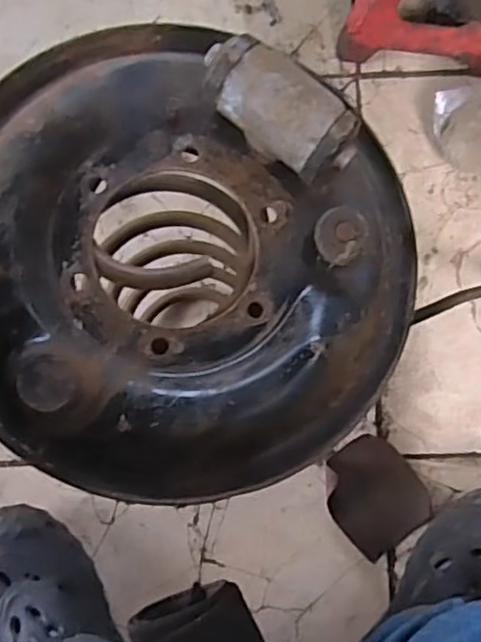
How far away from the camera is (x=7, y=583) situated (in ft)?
1.87

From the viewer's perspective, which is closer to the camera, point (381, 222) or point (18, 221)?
point (18, 221)

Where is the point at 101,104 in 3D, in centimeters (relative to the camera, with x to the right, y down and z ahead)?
(-7.9, -12.3, 37.6)

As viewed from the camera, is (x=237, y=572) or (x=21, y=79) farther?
(x=237, y=572)

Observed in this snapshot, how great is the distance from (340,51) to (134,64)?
41.0 cm

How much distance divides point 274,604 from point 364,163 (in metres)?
0.43

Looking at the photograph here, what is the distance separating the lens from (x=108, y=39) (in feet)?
1.31

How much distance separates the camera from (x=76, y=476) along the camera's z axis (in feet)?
1.15

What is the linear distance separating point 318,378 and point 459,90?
0.49 metres

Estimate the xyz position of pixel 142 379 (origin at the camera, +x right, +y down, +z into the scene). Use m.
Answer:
(-0.052, 0.032, 0.351)

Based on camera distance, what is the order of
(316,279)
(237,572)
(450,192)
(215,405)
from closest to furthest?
(215,405) < (316,279) < (237,572) < (450,192)

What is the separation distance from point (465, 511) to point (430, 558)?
55mm

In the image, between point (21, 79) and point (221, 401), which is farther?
point (21, 79)

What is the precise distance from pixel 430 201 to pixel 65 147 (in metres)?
0.45

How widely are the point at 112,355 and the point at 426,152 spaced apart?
19.01 inches

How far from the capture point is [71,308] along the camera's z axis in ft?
1.17

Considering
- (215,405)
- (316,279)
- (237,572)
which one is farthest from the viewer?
(237,572)

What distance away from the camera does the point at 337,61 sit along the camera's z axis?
2.390 feet

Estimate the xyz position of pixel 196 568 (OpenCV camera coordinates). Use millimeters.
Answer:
(-42, 238, 629)

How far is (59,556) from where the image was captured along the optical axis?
0.58 m

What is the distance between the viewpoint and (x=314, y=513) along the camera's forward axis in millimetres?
637

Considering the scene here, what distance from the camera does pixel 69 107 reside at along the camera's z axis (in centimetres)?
36.5

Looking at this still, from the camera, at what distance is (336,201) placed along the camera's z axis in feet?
1.30
